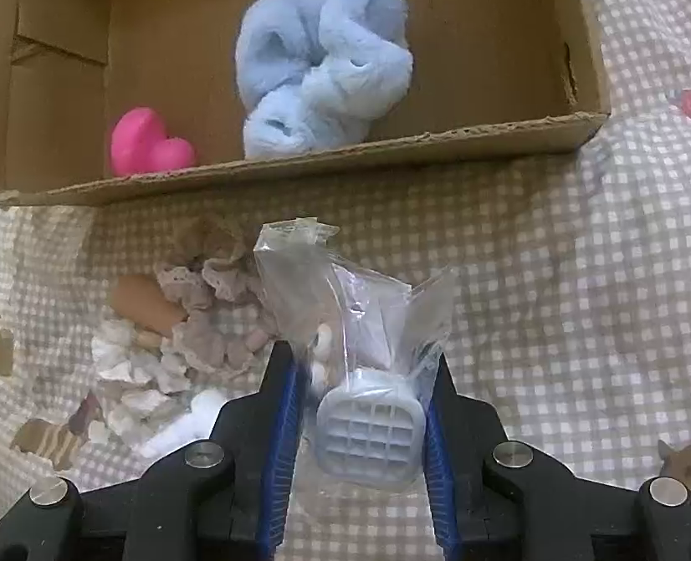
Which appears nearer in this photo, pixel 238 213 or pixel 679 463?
pixel 679 463

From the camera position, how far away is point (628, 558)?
62 mm

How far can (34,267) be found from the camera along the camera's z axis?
28.4 cm

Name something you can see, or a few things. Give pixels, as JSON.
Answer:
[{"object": "clear plastic bag", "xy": [355, 303]}]

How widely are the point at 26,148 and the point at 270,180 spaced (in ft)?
0.49

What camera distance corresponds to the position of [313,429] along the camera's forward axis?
10.4cm

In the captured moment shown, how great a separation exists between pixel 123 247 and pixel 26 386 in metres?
0.12

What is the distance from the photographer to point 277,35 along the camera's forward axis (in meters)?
0.20

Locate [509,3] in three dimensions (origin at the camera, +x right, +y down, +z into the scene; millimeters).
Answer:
(79, -131, 211)

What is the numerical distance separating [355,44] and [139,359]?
0.544 ft

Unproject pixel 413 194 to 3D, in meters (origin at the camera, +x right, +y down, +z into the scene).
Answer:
(0.028, -0.035, 0.206)

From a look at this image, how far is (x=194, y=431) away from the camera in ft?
0.65

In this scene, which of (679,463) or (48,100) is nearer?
(679,463)

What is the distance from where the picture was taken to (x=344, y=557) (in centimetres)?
17.7

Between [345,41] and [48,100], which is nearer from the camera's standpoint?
[345,41]

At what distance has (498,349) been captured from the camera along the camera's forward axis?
0.19 meters

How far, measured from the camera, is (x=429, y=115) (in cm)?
22.3

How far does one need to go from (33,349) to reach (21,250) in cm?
6.7
